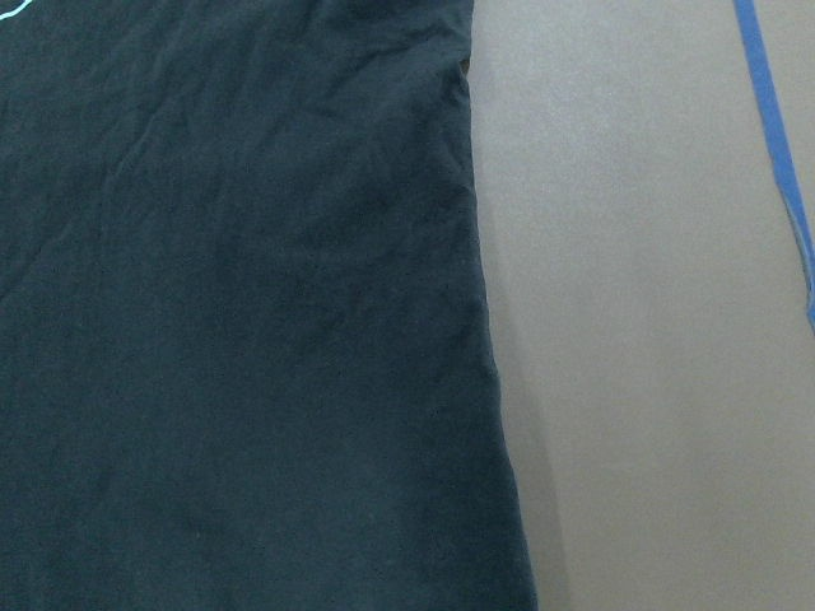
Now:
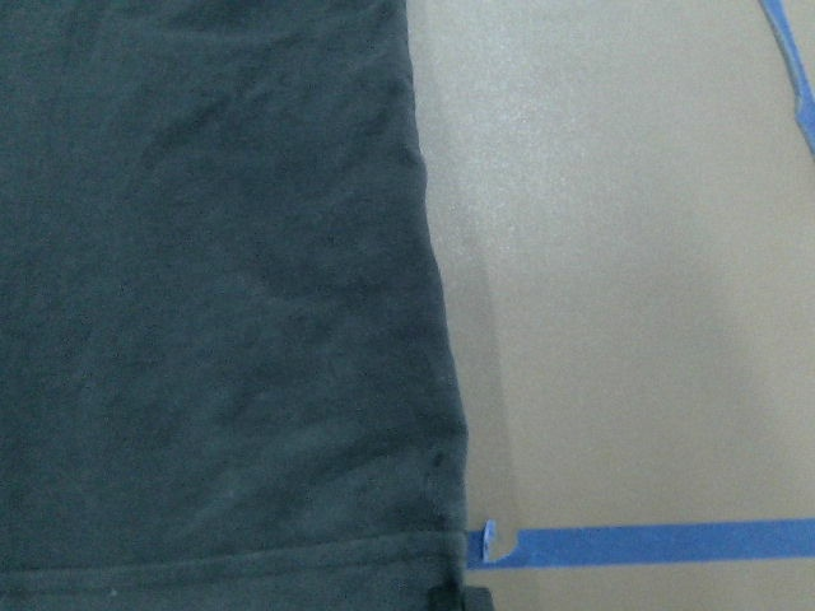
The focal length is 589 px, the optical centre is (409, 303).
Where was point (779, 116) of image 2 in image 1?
[794, 312]
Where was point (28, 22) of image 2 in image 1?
[184, 246]
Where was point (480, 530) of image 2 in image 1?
out of view
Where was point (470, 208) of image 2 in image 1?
[535, 405]
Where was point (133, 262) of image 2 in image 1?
[287, 458]
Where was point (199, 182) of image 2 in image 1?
[328, 390]
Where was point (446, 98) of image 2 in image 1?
[512, 305]
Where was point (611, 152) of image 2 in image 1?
[648, 351]
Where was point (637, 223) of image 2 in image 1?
[668, 417]
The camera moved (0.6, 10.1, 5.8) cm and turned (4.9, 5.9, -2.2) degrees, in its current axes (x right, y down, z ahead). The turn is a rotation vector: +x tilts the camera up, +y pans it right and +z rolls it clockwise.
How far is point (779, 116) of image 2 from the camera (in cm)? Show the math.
Match in image 1: (794, 312)
Lens distortion: small
Without the rotation = (794, 312) rotated by (-4.9, -5.9, 2.2) degrees = (713, 374)
Disparity in y = 374 − 116 = 258 px
Pixels from centre = 374 − 303 = 71 px
Depth = (focal length × move down − pixels from centre × move ahead) / disparity = (589 × 10.1 − 71 × 5.8) / 258 = (5948.9 − 411.8) / 258 = 5537.1 / 258 = 21.5 cm
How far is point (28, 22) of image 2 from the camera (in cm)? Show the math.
Match in image 1: (184, 246)
Lens distortion: small
Without the rotation = (184, 246) rotated by (-4.9, -5.9, 2.2) degrees = (114, 285)
Disparity in y = 285 − 22 = 263 px
Pixels from centre = 285 − 303 = -18 px
Depth = (focal length × move down − pixels from centre × move ahead) / disparity = (589 × 10.1 − (-18) × 5.8) / 263 = (5948.9 − (-104.4)) / 263 = 6053.3 / 263 = 23.0 cm
